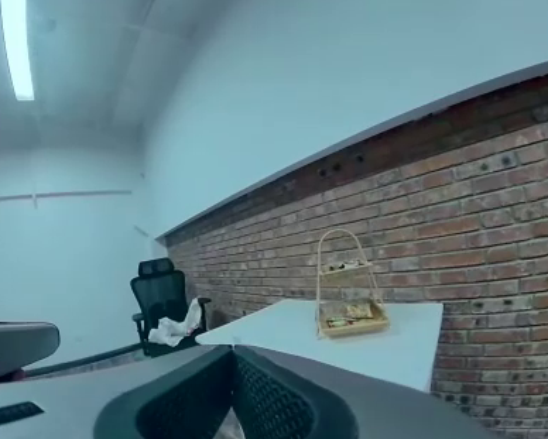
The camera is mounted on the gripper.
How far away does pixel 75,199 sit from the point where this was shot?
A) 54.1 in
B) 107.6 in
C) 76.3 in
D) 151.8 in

C) 76.3 in

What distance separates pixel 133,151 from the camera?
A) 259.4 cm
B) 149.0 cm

A) 259.4 cm

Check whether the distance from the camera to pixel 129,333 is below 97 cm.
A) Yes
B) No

B) No

